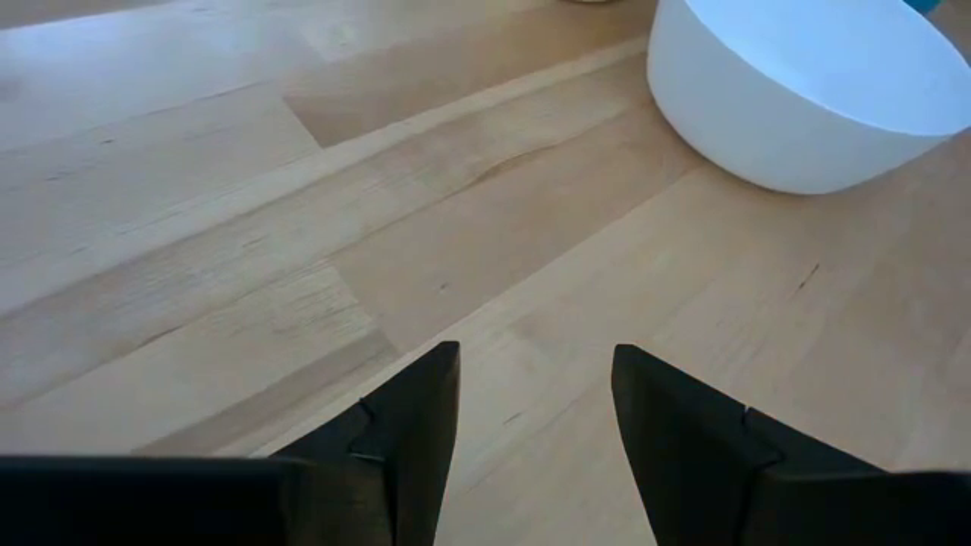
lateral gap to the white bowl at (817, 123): 13 centimetres right.
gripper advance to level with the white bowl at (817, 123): 12 centimetres.
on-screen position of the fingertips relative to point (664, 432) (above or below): Above.
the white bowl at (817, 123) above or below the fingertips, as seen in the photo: Above.
